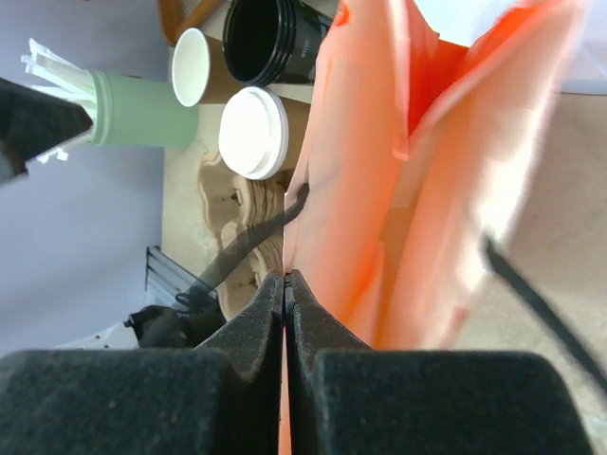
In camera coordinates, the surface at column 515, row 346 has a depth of 0.331 metres.
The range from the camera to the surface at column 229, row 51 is 0.399 metres.
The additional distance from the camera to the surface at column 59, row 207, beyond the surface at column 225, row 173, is 0.188 metres.
